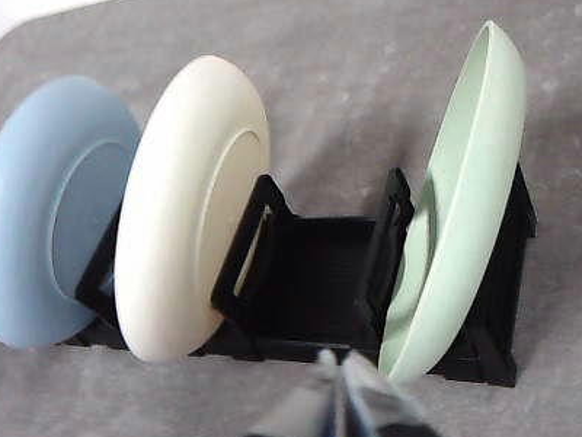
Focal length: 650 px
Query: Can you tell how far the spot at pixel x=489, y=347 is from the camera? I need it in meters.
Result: 0.337 m
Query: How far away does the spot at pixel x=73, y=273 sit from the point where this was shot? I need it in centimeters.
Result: 47.1 cm
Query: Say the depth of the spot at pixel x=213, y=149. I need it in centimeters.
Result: 36.8 cm
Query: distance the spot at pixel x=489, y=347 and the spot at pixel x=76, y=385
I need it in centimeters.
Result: 33.8 cm
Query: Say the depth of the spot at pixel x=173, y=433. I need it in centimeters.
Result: 45.5 cm
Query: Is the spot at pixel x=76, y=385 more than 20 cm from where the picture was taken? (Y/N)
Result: Y
